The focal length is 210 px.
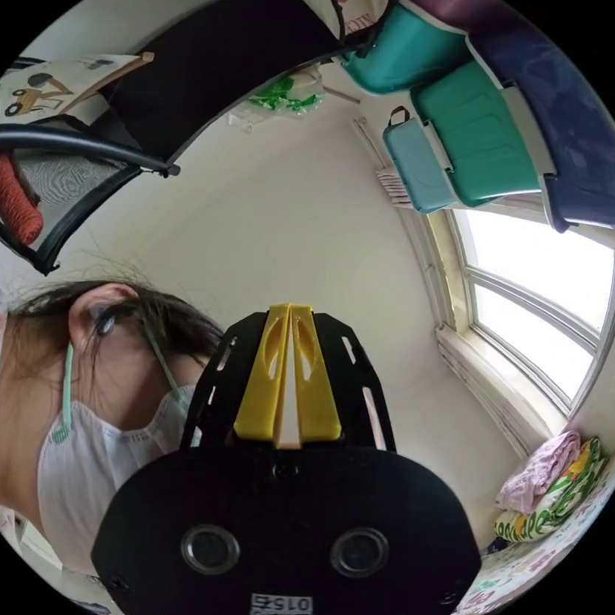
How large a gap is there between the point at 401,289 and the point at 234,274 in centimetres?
239.5

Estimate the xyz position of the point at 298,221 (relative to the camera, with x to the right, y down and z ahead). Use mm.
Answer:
(-107, -1137, 2624)

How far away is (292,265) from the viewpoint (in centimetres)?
274.3

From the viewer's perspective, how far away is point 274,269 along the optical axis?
273.8cm

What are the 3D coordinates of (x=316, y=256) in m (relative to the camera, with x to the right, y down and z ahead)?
(0.122, -0.682, 2.734)

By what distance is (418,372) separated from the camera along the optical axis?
3.177 meters

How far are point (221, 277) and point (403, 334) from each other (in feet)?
9.208

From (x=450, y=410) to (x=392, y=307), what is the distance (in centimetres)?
185.0

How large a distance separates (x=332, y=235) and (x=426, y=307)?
180.8 cm

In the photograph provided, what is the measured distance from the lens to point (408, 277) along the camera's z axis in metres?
2.860

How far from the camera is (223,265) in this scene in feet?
8.794

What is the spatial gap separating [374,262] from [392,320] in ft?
2.914

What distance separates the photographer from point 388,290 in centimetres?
288.0

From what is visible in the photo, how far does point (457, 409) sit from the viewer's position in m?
2.455

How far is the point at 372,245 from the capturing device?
275.3 cm

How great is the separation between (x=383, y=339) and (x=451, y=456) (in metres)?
1.991

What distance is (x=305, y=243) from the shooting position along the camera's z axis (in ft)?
8.829

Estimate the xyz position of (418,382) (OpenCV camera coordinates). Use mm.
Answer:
(1946, 1284, 3237)
